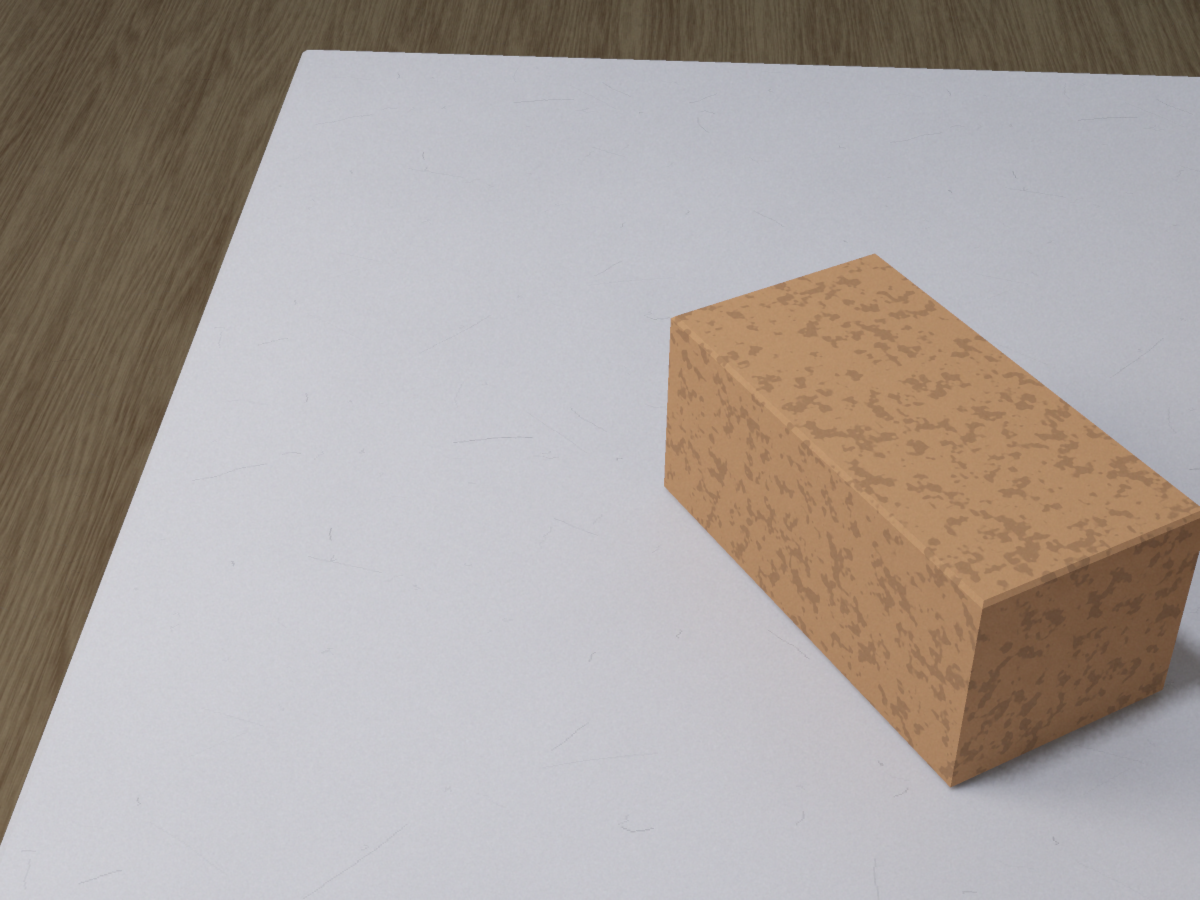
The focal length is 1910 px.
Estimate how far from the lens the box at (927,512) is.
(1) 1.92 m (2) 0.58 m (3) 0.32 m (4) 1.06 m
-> 3
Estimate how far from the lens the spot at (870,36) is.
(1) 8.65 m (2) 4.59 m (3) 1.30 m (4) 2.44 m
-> 4
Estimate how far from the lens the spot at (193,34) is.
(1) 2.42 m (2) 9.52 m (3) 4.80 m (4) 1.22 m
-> 1
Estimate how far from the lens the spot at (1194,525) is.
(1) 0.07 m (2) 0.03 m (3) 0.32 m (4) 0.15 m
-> 3
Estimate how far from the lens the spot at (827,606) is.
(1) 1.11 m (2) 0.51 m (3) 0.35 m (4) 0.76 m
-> 3
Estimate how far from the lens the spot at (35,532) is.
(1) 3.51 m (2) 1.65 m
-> 2
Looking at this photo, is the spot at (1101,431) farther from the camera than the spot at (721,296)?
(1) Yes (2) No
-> 2
